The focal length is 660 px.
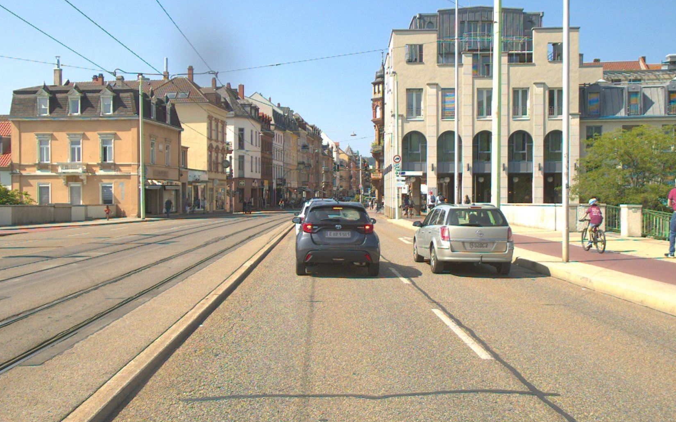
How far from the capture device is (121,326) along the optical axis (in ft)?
24.8

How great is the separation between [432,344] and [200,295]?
4.24 meters

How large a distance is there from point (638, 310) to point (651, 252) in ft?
26.4

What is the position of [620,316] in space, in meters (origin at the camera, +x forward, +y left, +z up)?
(9.18, -3.90, -1.38)

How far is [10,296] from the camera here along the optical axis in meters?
10.0

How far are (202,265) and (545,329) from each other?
28.6ft

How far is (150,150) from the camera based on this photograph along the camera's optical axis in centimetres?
5877

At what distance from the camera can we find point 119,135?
5582 cm

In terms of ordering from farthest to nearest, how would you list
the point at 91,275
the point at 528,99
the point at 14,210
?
the point at 528,99 > the point at 14,210 > the point at 91,275

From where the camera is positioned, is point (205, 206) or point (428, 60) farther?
point (205, 206)

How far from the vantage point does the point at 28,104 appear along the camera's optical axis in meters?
56.7

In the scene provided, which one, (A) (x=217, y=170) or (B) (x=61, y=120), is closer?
(B) (x=61, y=120)

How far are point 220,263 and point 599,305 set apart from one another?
27.5ft

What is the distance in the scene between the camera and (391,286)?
466 inches

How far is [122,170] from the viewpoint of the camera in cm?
5585

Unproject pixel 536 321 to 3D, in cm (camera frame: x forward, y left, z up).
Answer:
(862, -257, -137)

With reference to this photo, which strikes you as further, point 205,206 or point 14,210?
point 205,206

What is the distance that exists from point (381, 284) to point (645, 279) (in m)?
4.63

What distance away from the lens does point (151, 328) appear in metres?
7.47

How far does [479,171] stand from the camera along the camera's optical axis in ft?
177

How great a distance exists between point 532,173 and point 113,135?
35.1 metres

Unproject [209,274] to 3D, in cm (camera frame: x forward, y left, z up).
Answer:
(1299, 253, -119)

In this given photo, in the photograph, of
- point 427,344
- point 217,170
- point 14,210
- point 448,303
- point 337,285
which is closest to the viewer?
point 427,344
